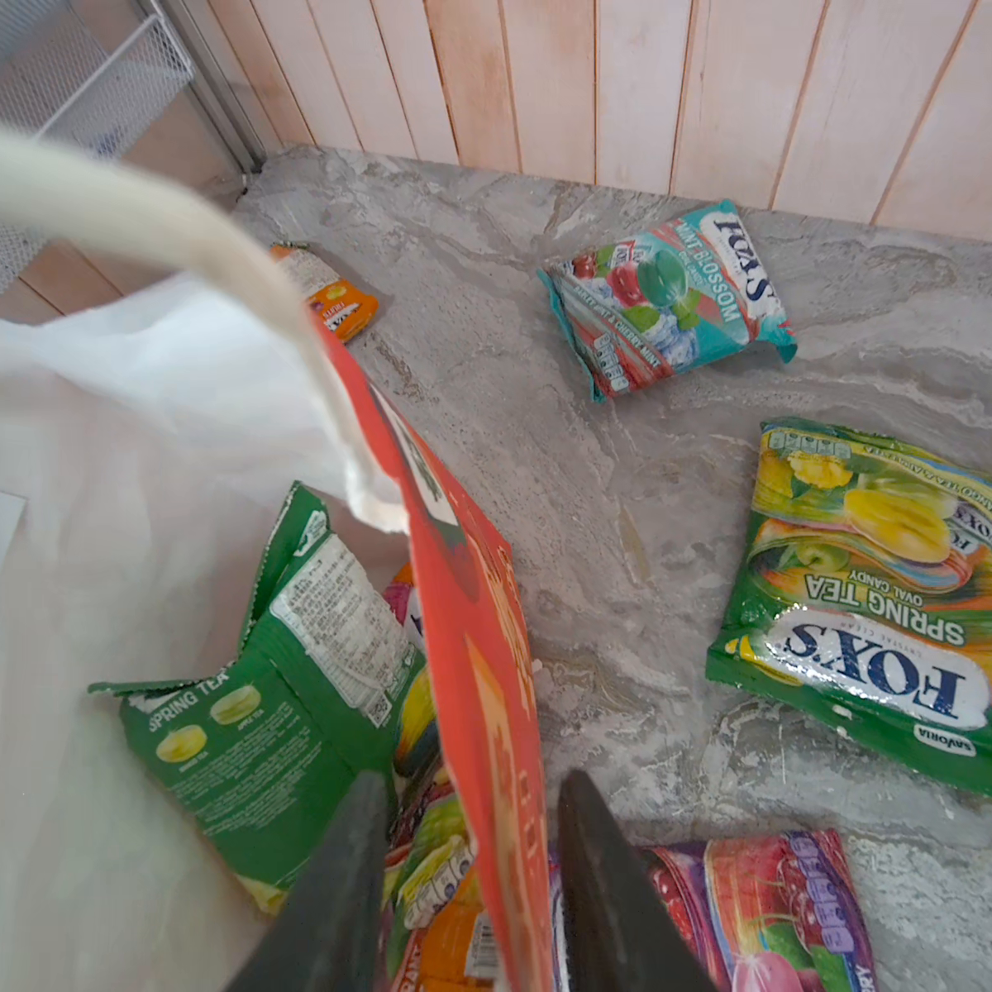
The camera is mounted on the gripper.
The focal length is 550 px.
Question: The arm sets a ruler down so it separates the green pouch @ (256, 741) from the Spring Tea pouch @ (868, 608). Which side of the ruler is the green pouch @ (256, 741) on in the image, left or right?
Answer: left

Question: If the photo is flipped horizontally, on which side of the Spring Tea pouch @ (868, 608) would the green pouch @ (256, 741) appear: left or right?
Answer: right

